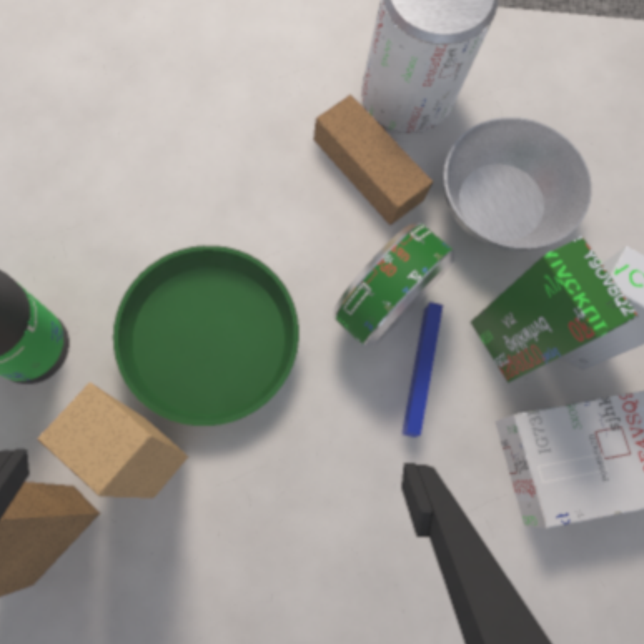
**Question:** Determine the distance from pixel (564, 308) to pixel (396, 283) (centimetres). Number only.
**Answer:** 9.2

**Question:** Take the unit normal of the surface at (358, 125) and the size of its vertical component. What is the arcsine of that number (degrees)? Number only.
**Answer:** 90

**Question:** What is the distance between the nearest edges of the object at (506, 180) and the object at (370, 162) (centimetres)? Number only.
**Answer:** 0.7

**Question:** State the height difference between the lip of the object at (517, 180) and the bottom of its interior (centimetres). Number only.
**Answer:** 3.3

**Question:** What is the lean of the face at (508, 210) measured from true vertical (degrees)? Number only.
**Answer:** 90

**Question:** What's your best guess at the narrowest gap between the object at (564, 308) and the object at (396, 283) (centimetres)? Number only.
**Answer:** 3.5

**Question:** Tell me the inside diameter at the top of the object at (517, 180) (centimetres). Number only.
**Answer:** 9.8

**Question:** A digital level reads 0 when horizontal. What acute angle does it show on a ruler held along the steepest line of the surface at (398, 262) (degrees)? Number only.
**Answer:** 3

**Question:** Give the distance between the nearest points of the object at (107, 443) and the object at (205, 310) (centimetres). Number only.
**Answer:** 0.7

